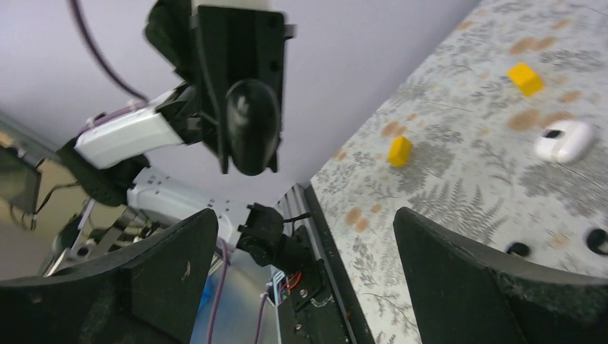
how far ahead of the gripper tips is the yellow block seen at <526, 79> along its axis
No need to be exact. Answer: approximately 29 centimeters
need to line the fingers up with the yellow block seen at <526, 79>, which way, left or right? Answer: right
